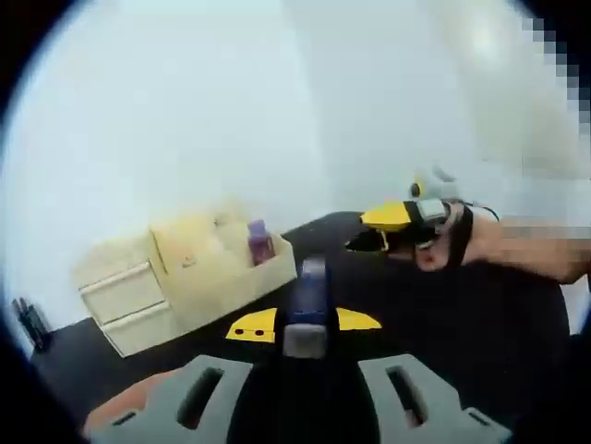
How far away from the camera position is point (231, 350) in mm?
66

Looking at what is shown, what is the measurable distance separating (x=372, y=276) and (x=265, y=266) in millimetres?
172

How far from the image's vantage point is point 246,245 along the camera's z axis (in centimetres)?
34.2

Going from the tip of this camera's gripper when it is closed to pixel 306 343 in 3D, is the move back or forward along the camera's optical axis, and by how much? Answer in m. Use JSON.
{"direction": "back", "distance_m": 0.043}

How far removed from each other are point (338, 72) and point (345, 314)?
68.7 centimetres

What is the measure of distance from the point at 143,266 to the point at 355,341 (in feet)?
0.80

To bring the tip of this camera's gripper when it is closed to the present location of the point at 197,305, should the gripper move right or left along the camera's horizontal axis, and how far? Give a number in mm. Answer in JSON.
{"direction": "left", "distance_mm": 140}

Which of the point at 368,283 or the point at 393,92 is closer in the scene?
the point at 368,283

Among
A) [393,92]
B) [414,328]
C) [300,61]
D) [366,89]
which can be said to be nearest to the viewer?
[414,328]

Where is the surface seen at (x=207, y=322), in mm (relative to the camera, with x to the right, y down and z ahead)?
(-136, 148, 241)

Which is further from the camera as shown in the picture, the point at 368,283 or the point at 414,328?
the point at 368,283

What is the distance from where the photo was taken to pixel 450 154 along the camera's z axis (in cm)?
37.1

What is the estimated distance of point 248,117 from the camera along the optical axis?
0.47 meters

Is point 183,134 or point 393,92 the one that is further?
point 393,92

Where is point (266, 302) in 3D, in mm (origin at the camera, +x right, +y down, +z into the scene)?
(-50, 123, 284)

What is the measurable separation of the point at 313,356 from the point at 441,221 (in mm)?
193

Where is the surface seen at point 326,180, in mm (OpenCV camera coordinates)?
(102, -154, 700)

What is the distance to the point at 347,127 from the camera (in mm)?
573

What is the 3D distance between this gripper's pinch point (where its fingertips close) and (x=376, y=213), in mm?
111

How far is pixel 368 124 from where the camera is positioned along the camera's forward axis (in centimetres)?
51.7

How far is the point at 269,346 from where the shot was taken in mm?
71

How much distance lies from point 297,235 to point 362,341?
0.49 m

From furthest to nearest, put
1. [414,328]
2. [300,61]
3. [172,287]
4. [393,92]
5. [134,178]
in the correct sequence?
1. [300,61]
2. [393,92]
3. [134,178]
4. [172,287]
5. [414,328]

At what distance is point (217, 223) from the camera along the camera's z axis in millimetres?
394

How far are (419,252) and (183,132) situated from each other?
0.52 metres

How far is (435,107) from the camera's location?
0.35 metres

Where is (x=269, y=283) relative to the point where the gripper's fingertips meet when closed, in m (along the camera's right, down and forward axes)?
(-0.046, 0.048, 0.181)
